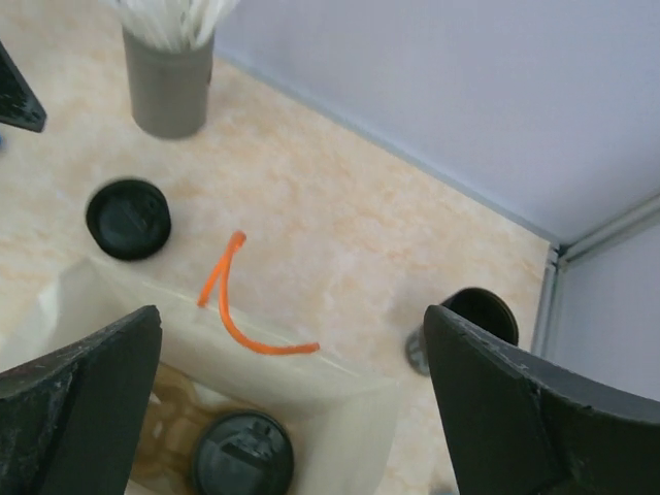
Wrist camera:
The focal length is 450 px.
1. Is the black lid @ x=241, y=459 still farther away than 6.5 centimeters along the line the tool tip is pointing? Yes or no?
no
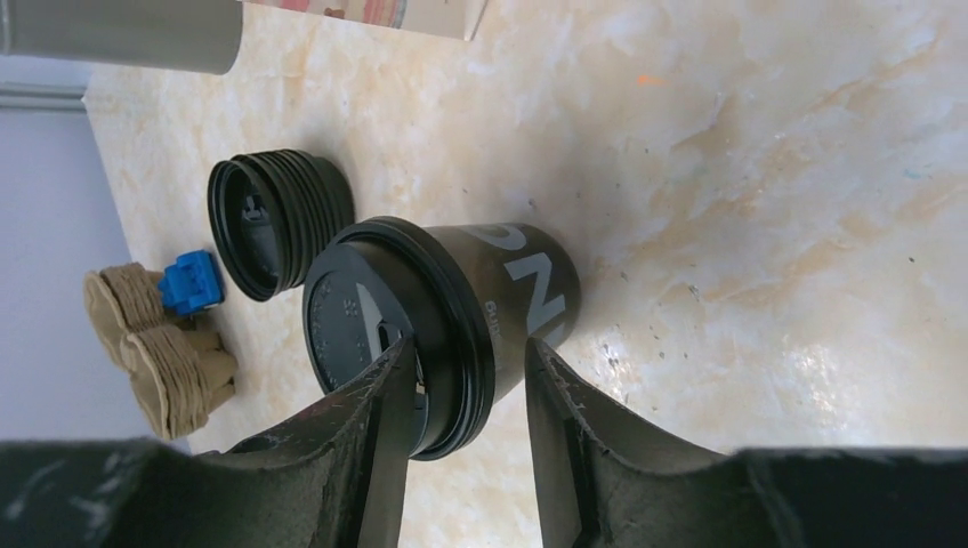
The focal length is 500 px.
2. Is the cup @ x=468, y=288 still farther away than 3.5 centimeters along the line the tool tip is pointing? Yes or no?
no
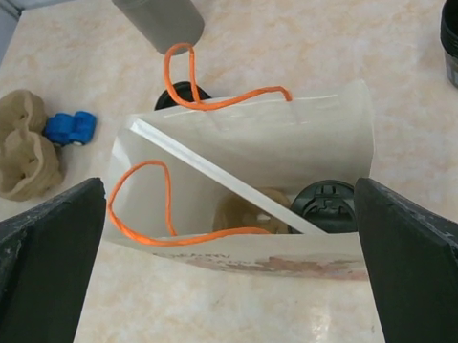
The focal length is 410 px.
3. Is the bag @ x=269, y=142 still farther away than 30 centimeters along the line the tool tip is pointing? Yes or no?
no
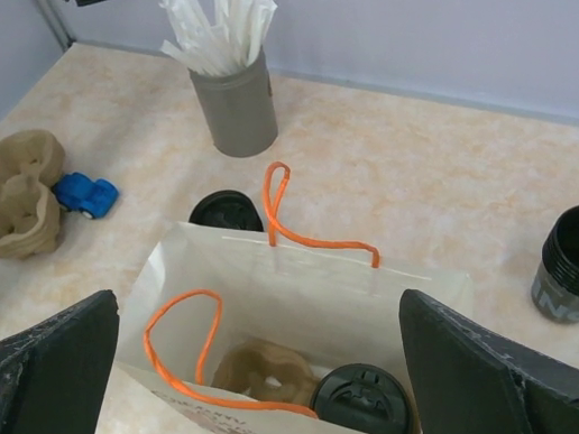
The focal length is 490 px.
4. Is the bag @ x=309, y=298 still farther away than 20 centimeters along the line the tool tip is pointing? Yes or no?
no
